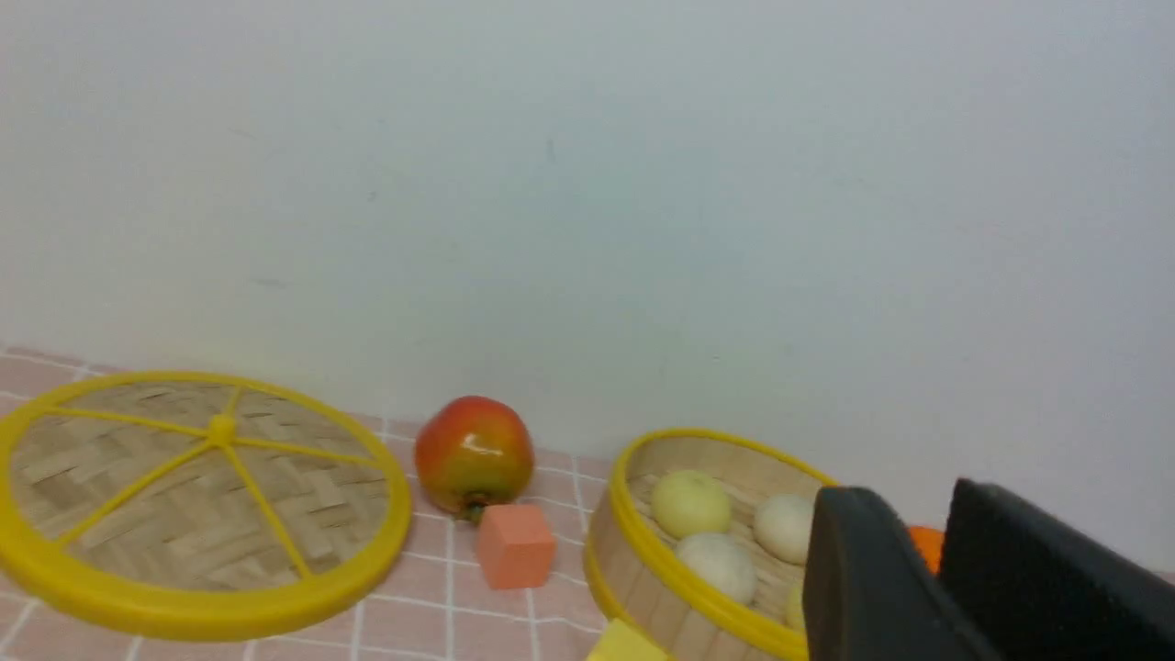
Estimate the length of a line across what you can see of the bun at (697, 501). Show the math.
True span: about 5.3 cm
Edges: (651, 509), (728, 496)
Span in pixels = sqrt((728 - 651)^2 + (509 - 496)^2) = 78 px
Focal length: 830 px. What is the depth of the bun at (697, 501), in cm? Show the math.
Depth = focal length * true span / span in pixels = 830 * 5.3 / 78 = 56.4 cm
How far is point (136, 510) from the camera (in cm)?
40.6
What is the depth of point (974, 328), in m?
0.671
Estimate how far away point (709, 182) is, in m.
0.577
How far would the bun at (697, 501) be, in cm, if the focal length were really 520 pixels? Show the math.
Depth = focal length * true span / span in pixels = 520 * 5.3 / 78 = 35.3 cm
